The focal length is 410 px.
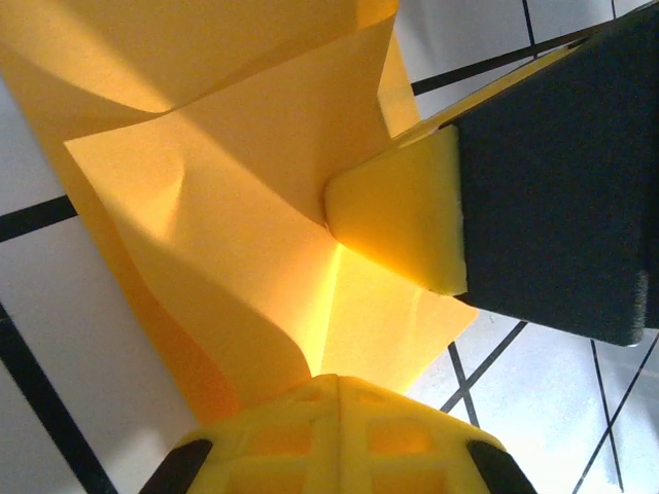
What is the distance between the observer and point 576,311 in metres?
0.08

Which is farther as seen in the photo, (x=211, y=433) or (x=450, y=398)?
(x=450, y=398)

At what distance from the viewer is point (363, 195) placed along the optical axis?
3.57 inches

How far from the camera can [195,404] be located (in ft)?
0.28

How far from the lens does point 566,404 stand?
0.622 ft

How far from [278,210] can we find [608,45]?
0.07 meters

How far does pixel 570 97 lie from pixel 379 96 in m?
0.06

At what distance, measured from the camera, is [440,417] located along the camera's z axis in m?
0.07

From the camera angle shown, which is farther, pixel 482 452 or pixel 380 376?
pixel 380 376

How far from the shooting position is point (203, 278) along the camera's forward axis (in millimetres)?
85

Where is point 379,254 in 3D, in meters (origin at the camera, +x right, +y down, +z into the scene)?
(0.012, 0.001, 0.092)

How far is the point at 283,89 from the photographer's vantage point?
9.7 cm

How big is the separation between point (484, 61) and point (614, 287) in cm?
10.8

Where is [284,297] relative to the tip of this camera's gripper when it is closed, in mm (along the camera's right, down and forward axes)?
(-12, -23, 3)

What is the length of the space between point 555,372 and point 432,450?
0.15m

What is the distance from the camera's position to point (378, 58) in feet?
0.37

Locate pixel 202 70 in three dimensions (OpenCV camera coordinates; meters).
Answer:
(-0.026, -0.038, 0.086)

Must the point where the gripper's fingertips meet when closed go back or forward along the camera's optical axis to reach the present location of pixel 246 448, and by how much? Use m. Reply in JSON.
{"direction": "back", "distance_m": 0.028}

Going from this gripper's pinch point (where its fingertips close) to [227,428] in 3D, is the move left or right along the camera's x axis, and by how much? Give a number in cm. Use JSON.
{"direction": "left", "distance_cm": 1.8}

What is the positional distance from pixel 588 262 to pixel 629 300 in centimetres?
1.0

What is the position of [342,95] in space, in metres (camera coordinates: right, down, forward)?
(0.004, -0.040, 0.107)

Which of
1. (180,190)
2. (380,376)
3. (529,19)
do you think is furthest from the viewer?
(529,19)

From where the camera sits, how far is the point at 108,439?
7.5 centimetres

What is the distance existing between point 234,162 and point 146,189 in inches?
0.77

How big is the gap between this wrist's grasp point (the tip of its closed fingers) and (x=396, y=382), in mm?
34

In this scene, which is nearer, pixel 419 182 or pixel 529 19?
pixel 419 182

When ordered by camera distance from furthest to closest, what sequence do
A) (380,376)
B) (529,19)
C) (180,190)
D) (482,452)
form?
(529,19) > (380,376) > (180,190) > (482,452)
